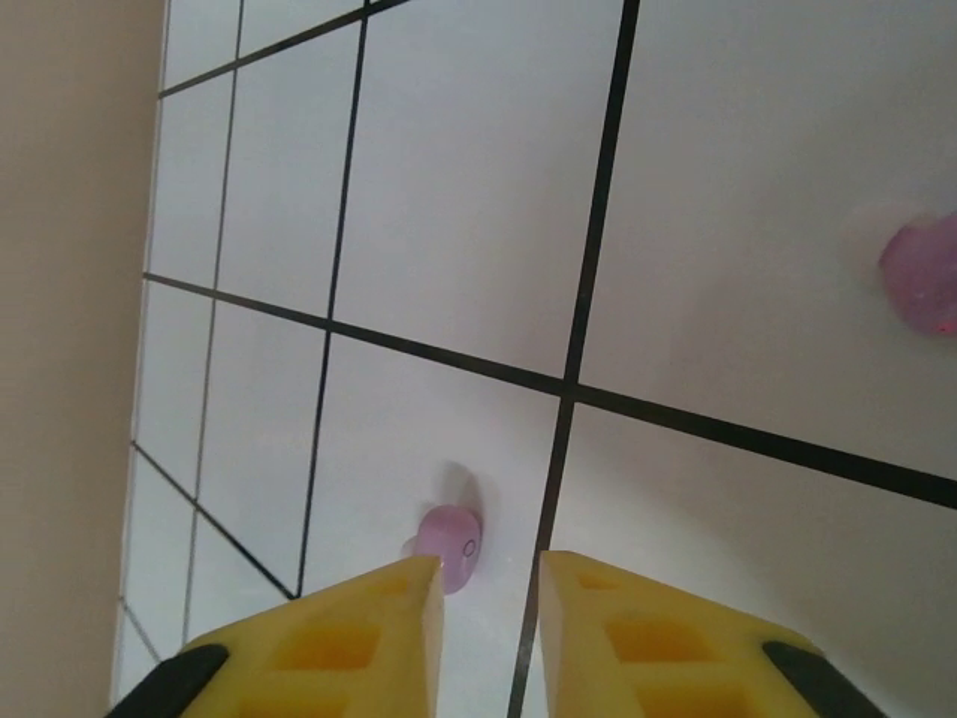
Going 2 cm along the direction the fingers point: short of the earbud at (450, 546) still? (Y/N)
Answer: Y
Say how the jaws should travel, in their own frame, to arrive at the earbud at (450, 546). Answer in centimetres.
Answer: Left by 1 cm, then down by 3 cm, then forward by 4 cm
